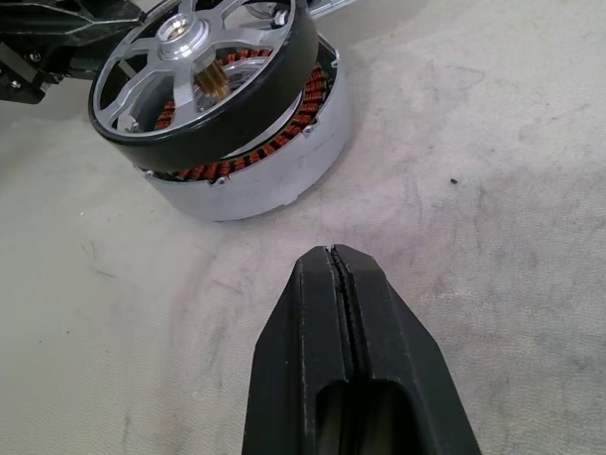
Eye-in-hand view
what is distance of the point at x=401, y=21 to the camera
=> approximately 18.2cm
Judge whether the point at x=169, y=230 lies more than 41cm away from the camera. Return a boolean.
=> false
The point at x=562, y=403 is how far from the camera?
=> approximately 9.9cm
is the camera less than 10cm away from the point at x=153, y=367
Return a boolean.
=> false
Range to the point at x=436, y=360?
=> approximately 6.5cm
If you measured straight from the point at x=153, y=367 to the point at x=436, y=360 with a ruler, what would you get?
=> approximately 11.0cm
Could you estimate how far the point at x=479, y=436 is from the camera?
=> approximately 10.1cm
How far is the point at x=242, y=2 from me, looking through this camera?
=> approximately 14.8cm
